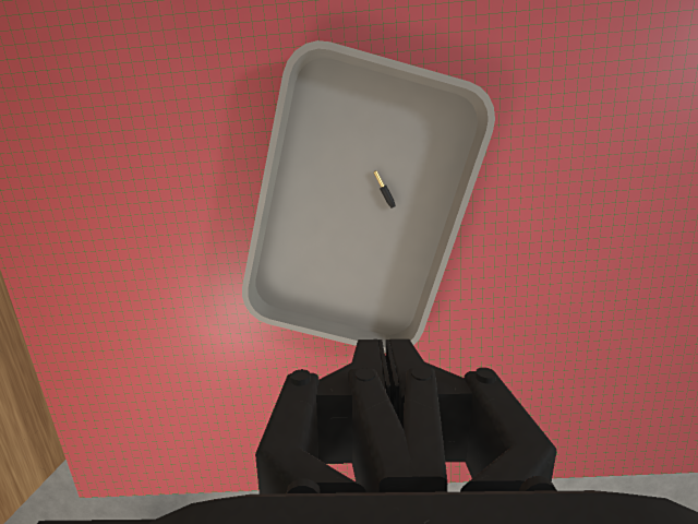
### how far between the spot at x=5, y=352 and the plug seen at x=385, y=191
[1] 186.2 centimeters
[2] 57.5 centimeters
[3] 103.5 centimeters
[2]

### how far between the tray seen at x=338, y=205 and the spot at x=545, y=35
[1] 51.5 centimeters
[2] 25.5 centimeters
[2]

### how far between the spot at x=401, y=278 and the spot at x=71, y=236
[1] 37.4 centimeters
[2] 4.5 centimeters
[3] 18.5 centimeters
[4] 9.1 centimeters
[1]

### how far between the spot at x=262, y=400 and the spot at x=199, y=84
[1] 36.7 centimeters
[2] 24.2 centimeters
[1]

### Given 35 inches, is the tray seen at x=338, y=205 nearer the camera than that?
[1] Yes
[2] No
[1]

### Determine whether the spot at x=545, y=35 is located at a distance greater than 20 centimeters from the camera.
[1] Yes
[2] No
[1]

